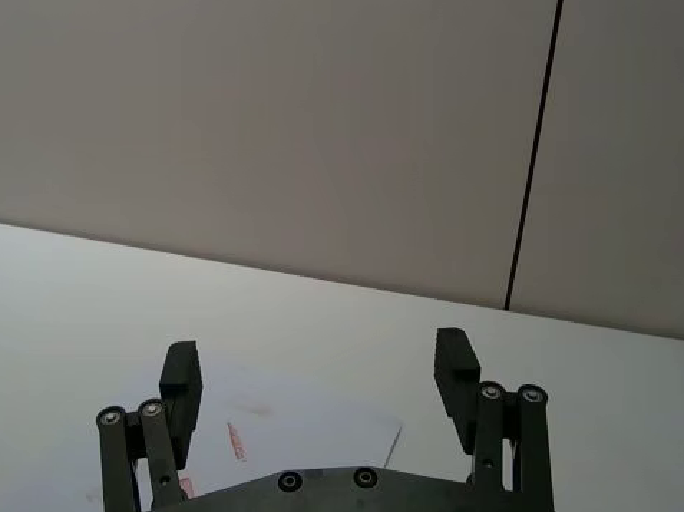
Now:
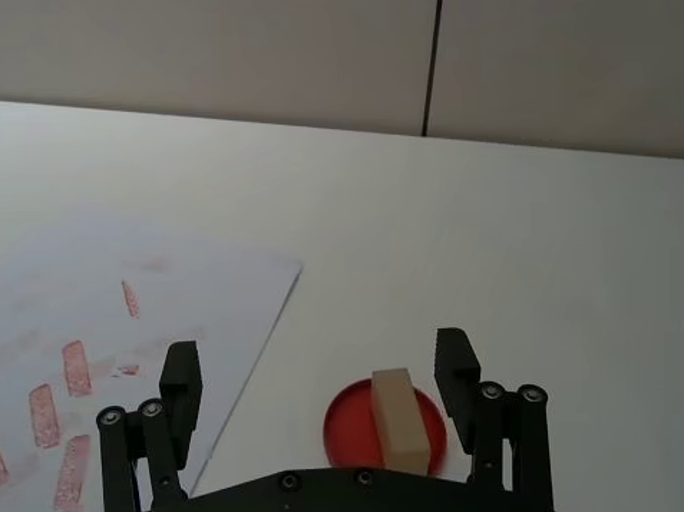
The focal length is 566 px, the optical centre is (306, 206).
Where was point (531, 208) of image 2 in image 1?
[623, 389]
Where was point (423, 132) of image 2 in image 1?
[506, 306]
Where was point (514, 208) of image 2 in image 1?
[606, 388]
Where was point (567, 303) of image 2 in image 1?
[676, 493]
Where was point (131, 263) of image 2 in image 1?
[235, 404]
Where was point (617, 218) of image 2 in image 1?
out of view
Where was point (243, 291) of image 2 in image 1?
[344, 444]
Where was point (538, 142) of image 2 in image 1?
[620, 324]
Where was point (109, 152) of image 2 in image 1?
[212, 296]
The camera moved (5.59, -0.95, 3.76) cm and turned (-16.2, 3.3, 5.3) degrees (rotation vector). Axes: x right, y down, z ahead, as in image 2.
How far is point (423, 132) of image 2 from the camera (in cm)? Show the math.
Same point in image 1: (506, 306)
Lens distortion: small
With the camera's turn undone = (506, 306) rotated by (16.2, -3.3, -5.3) degrees = (470, 128)
Shift in x = 470 - 423 = 47 px
Pixels from centre = 470 - 306 = 164 px
Depth = (focal length * move right - pixels from centre * move ahead) / shift = (566 * 5.59 - 164 * 3.76) / 47 = (3163.94 - 616.64) / 47 = 2547.3 / 47 = 54.2 cm
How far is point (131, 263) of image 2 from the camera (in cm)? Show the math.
Same point in image 1: (235, 404)
Lens distortion: small
With the camera's turn undone = (235, 404) rotated by (16.2, -3.3, -5.3) degrees = (217, 244)
Shift in x = 217 - 131 = 86 px
Pixels from centre = 217 - 306 = -89 px
Depth = (focal length * move right - pixels from centre * move ahead) / shift = (566 * 5.59 - (-89) * 3.76) / 86 = (3163.94 - (-334.64)) / 86 = 3498.58 / 86 = 40.7 cm
